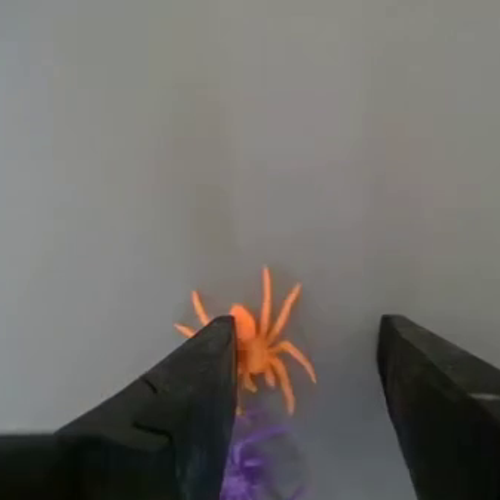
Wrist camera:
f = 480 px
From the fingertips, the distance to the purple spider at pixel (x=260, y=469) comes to 32mm.
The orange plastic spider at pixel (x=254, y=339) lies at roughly 111mm from the camera.
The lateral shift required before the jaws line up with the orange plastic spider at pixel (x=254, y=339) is 13mm to the left.
